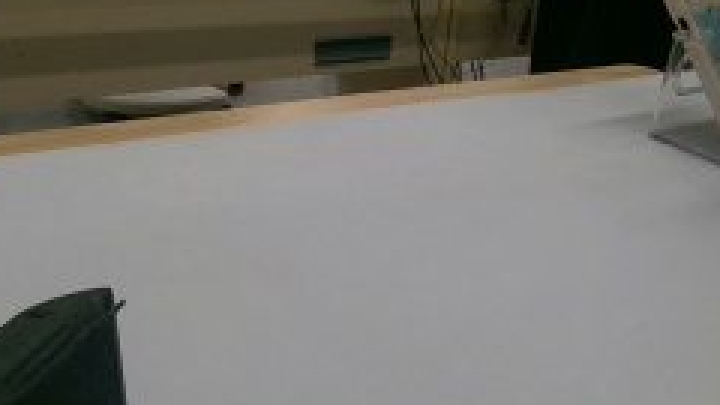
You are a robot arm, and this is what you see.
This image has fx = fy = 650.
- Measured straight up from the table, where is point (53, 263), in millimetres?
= 0
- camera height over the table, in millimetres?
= 159
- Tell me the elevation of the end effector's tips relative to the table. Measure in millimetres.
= 93
